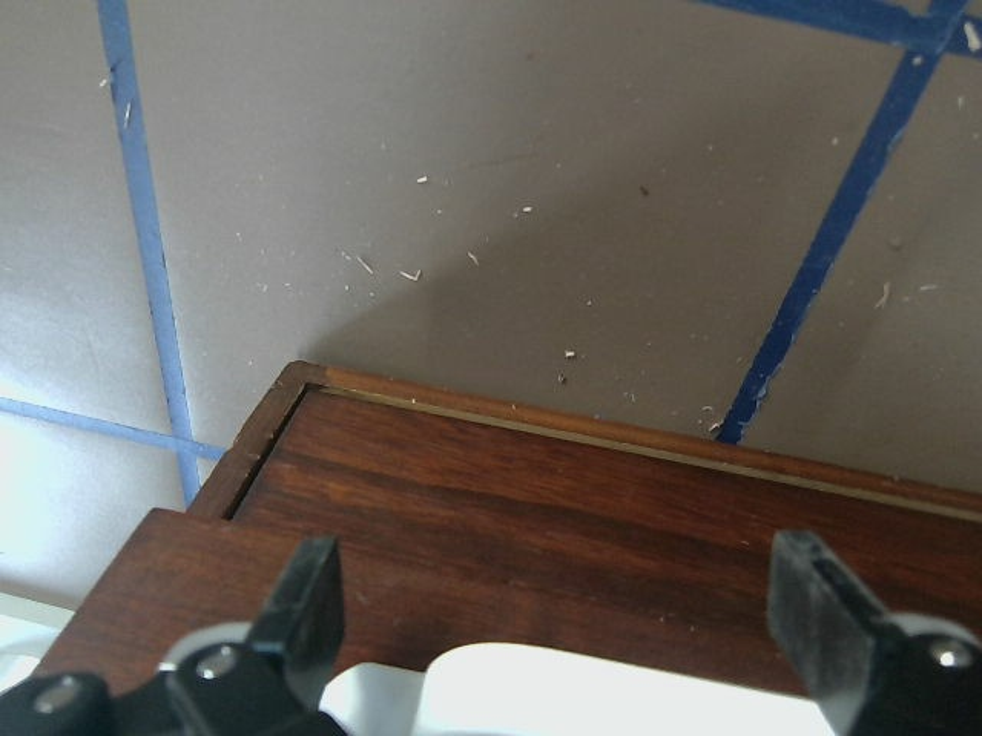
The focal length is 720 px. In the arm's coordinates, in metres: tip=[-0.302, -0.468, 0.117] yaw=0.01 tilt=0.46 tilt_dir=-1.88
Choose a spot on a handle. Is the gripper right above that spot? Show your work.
Handle: pixel (600, 690)
Spot straight below the gripper: (592, 275)
Offset right in the picture ≈ 0.013 m
Offset up in the picture ≈ -0.044 m
Picture right, in the arm's axes = (cos(yaw), sin(yaw)) = (cos(0.01), sin(0.01)) = (1.000, 0.010)
Picture up, in the arm's axes = (-sin(yaw), cos(yaw)) = (-0.010, 1.000)
Move = offset right × picture right + offset up × picture up = 0.013 × (1.000, 0.010) + (-0.044) × (-0.010, 1.000) = (0.013, -0.044) m
Target = tip + move = (-0.302, -0.468) + (0.013, -0.044) = (-0.289, -0.512) m
Distance to move = √(0.013² + (-0.044)²) = 0.046 m
Lined up (within 0.02 m)? 0.046 ≥ 0.02, so no
